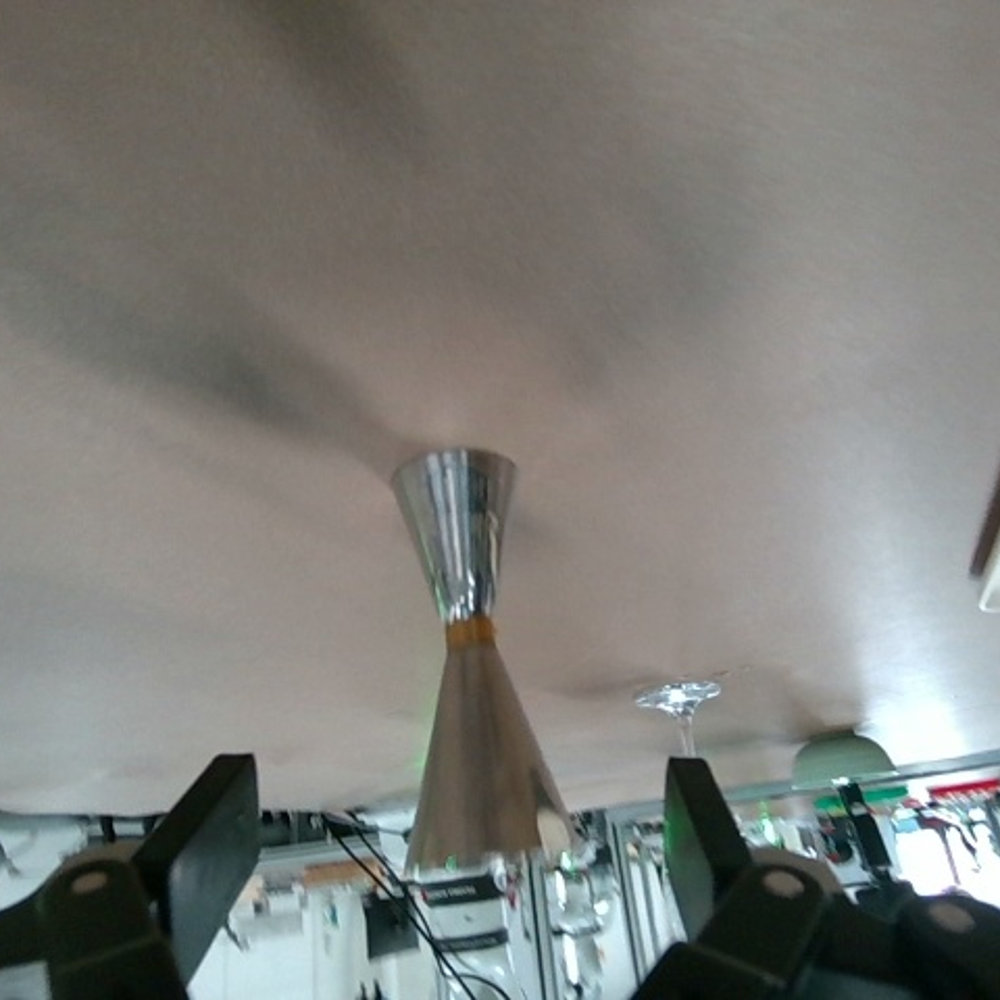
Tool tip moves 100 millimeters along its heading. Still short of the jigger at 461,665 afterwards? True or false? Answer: False.
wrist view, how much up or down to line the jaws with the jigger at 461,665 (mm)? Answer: Up by 12 millimeters.
